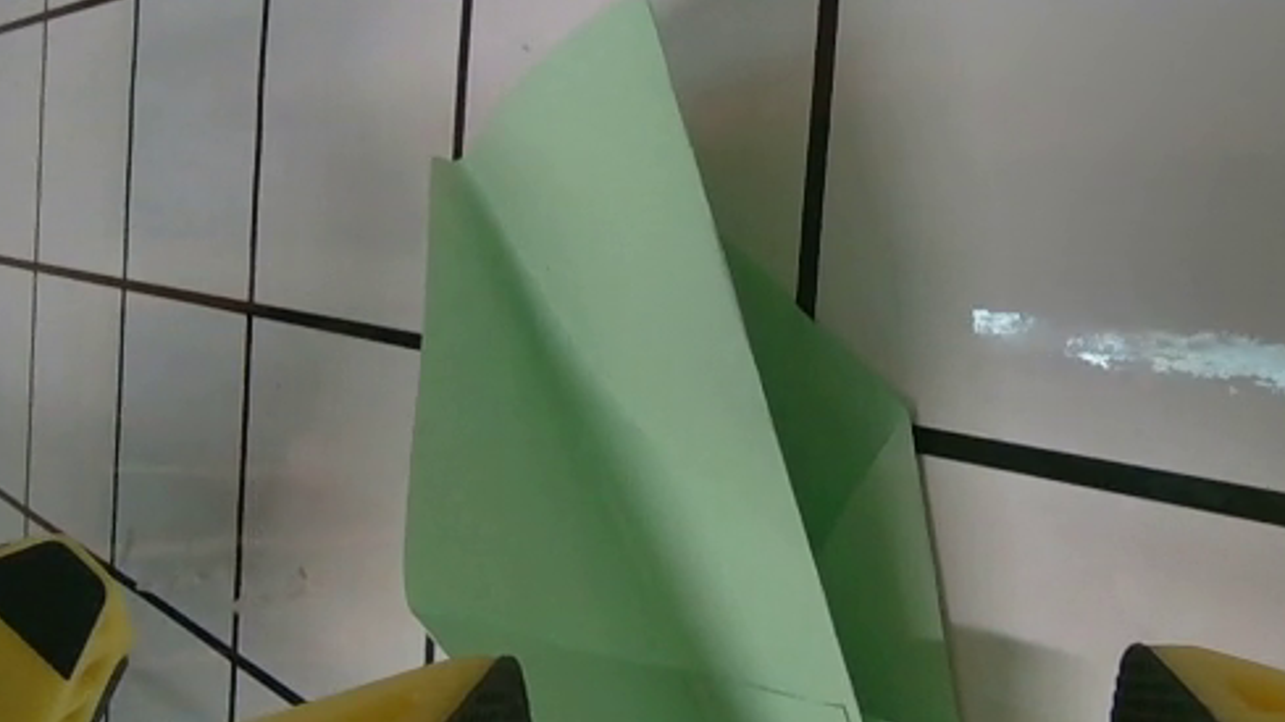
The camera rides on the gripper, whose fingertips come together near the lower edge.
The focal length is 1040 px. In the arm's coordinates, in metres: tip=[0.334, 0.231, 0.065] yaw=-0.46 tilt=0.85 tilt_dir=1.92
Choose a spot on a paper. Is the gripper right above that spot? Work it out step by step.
Paper: at (668, 510)
Where the gripper would land: (1082, 610)
Gap right in the image: about -0.060 m
Gap up in the image: about 0.011 m
Image right, in the arm's axes = (cos(yaw), sin(yaw)) = (cos(-0.46), sin(-0.46)) = (0.896, -0.444)
Image up, in the arm's axes = (-sin(yaw), cos(yaw)) = (0.444, 0.896)
Move = gap right * image right + gap up * image up = -0.060 * (0.896, -0.444) + 0.011 * (0.444, 0.896) = (-0.049, 0.036) m
Goal = tip + move = (0.334, 0.231) + (-0.049, 0.036) = (0.285, 0.267) m
Length of the move = sqrt((-0.049)^2 + 0.036^2) = 0.061 m
Lined up (within 0.02 m)? 0.061 >= 0.02, so no
